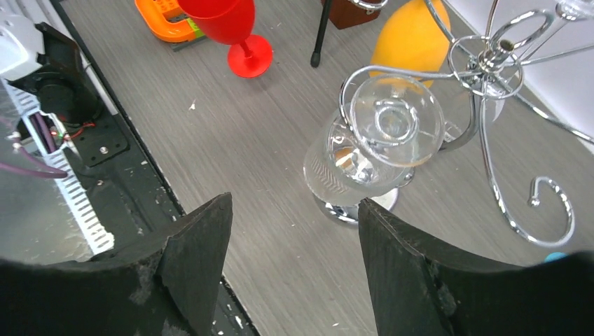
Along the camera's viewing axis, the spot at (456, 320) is 60 millimeters out.
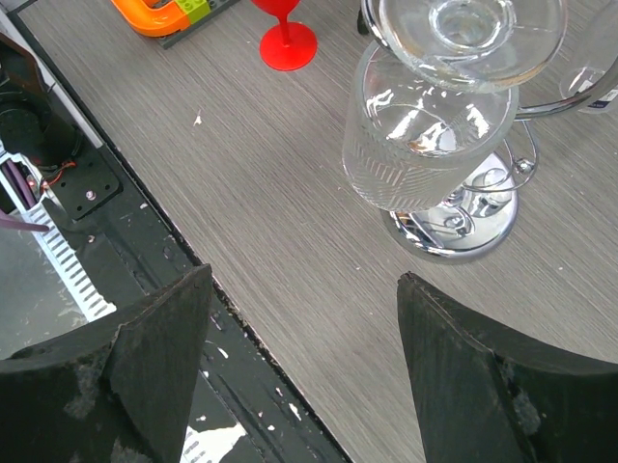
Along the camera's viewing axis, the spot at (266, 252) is 465 millimeters out.
